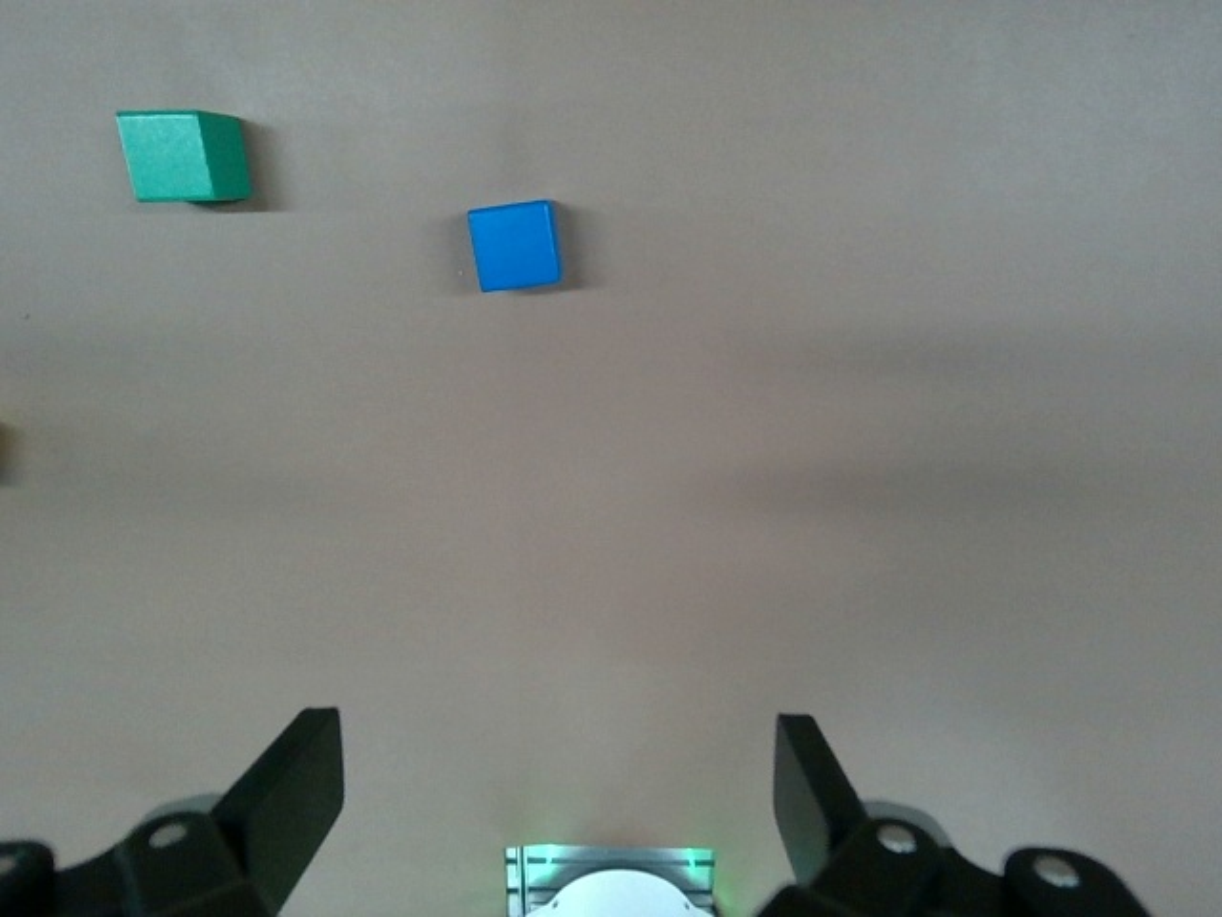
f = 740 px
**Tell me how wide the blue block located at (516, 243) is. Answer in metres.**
About 0.052 m.

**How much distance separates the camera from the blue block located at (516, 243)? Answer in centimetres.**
45.0 cm or so.

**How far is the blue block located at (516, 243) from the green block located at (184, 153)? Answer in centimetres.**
approx 20.0 cm

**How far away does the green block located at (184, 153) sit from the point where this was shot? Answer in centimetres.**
Maybe 43.0 cm.

